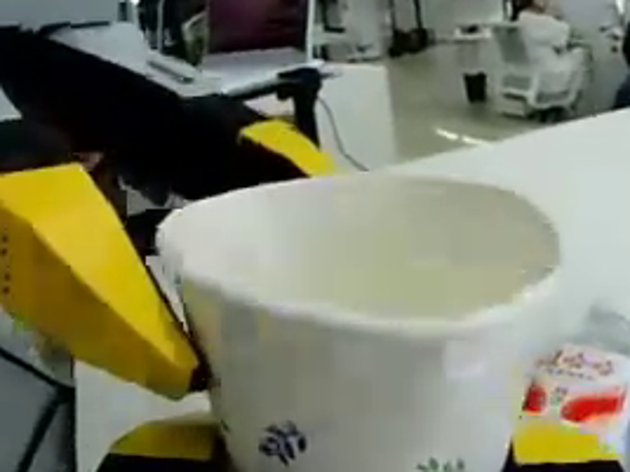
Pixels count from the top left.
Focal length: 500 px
In the real scene, point (135, 398) and the small red-and-white sachet at (581, 390) are separated by 246 mm, point to point.
Looking through the camera, point (266, 400) is about 67 mm away.
As far as I can tell, point (553, 198) is 471 mm from the camera.
Of the small red-and-white sachet at (581, 390) and point (405, 405), the camera is closer to point (405, 405).
The range from the camera to point (135, 398) is 281 mm.
The distance between the lens and point (414, 19) is 5037 mm.
As for point (12, 428) and point (588, 268), the farther away is point (588, 268).
